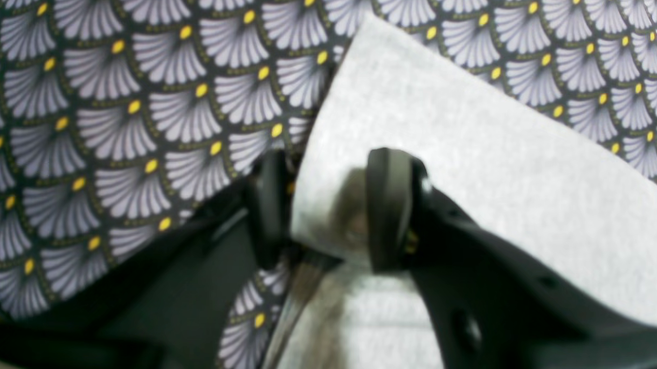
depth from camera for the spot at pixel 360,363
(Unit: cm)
13.8 cm
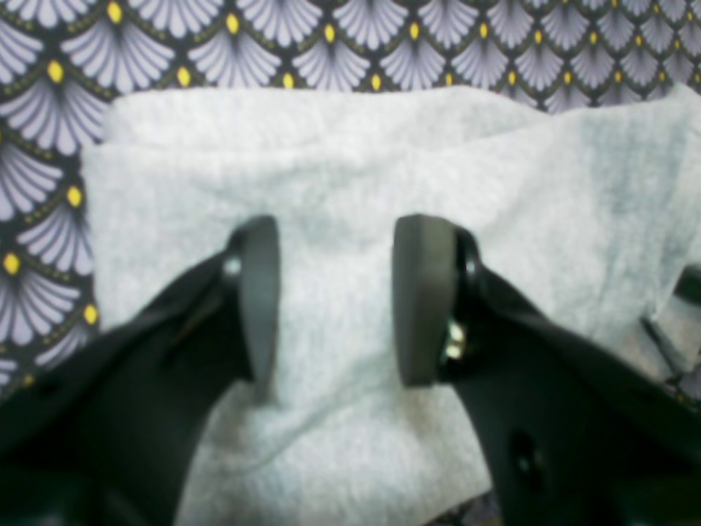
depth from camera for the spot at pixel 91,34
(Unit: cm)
12.7 cm
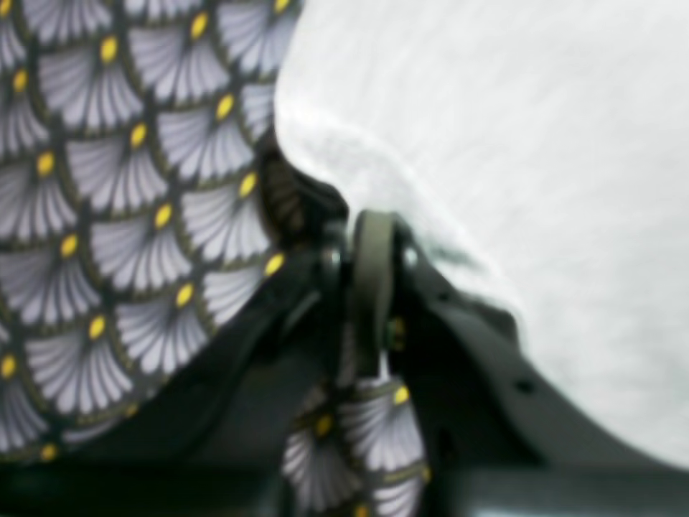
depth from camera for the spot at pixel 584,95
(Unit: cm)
13.2 cm
